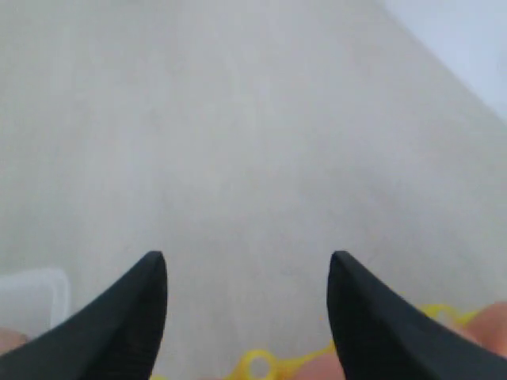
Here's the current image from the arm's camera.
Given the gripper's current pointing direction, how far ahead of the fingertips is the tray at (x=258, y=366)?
6.1 cm in the pointing direction.
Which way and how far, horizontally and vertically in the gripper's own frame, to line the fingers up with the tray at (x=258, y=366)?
Move 0.5 cm right and 9.9 cm down.
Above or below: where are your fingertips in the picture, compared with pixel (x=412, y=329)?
The fingertips appear above pixel (x=412, y=329) in the picture.
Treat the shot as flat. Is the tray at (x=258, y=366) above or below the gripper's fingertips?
The tray at (x=258, y=366) appears below the gripper's fingertips in the shot.
